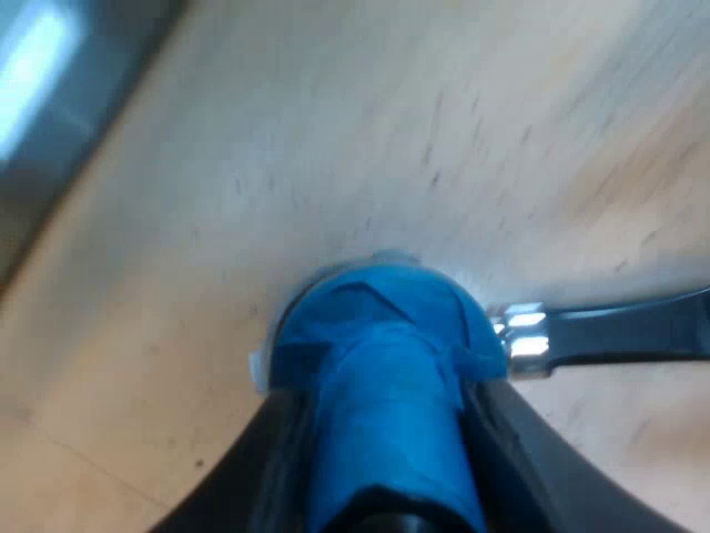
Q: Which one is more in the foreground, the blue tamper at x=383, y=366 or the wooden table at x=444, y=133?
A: The blue tamper.
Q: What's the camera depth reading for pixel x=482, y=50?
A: 24.8 centimetres.
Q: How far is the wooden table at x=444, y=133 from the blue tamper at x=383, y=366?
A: 15.5 centimetres.
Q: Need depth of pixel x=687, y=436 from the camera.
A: 24.2 centimetres.
